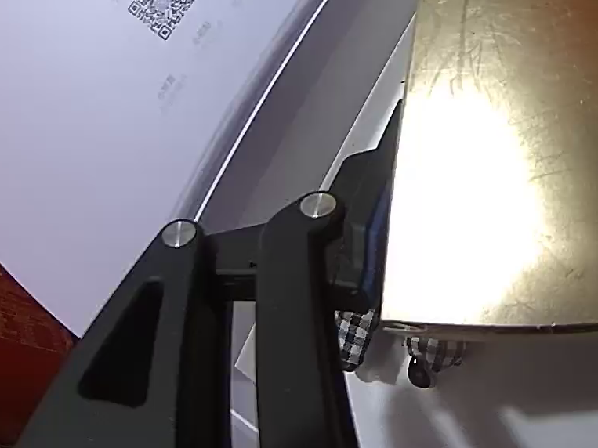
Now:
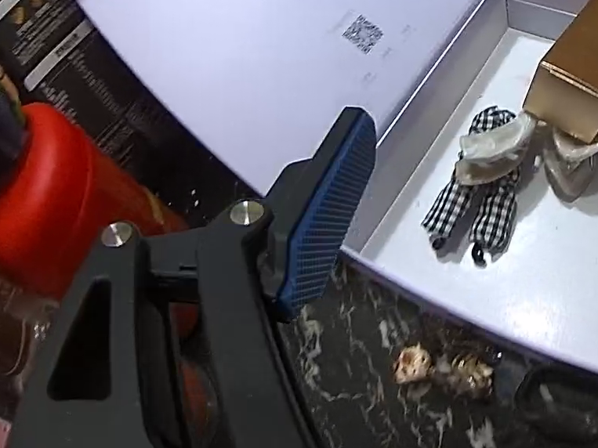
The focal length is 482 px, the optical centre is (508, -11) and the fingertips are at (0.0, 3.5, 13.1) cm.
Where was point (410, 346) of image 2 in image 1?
out of view
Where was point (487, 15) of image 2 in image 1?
out of view
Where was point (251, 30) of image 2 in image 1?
[7, 17]
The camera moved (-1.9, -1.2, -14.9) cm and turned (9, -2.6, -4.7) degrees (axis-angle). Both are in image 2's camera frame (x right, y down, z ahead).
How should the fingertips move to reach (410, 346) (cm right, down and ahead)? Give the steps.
In image 1: out of view, so can't triangulate
Depth ≈ 21.0 cm
Right of the camera ≈ -5.5 cm
Down from the camera ≈ 19.9 cm
From the fingertips = (right, down, depth) − fingertips = (-5.5, 19.9, 21.0) − (0.0, 3.5, 13.1) = (-5.5, 16.4, 7.9) cm
Between the fingers? no
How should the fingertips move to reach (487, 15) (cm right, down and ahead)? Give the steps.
In image 1: out of view, so can't triangulate
Depth ≈ 34.2 cm
Right of the camera = (x − centre x) × depth / focal length = (487 − 508) × 34.2 / 482 = -1.5 cm
Down from the camera = (y − centre y) × depth / focal length = (15 − (-11)) × 34.2 / 482 = 1.8 cm
From the fingertips = (right, down, depth) − fingertips = (-1.5, 1.8, 34.2) − (0.0, 3.5, 13.1) = (-1.5, -1.7, 21.1) cm
Between the fingers? no
